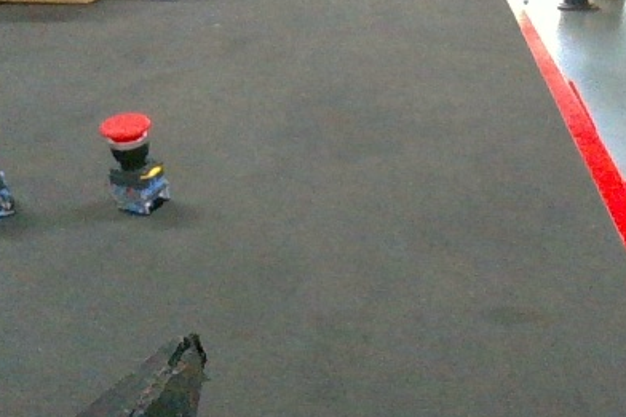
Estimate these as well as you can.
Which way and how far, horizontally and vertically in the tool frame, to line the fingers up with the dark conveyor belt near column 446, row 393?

Right: 0.6 inches, then down: 8.4 inches.

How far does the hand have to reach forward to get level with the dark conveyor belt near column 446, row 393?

About 7.7 inches.

